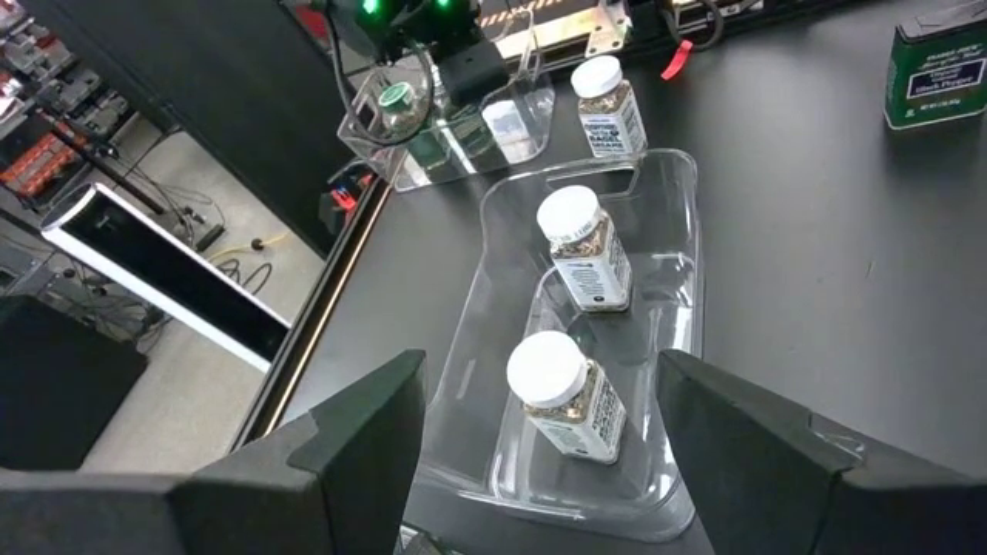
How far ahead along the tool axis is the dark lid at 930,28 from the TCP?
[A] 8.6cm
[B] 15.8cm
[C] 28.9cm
[C] 28.9cm
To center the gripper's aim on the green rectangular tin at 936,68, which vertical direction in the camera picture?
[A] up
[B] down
[A] up
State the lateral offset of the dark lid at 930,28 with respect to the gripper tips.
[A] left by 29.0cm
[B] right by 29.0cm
[B] right by 29.0cm
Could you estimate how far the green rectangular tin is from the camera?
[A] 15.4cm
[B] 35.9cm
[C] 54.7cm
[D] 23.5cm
[B] 35.9cm
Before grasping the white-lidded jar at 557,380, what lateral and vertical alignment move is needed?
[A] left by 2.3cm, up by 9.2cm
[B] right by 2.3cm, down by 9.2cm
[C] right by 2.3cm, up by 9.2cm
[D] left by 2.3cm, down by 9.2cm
[B] right by 2.3cm, down by 9.2cm
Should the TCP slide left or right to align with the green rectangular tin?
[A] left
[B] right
[B] right
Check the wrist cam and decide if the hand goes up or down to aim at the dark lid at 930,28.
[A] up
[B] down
[A] up
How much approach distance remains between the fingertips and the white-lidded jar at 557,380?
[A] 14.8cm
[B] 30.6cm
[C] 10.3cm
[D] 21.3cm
[A] 14.8cm
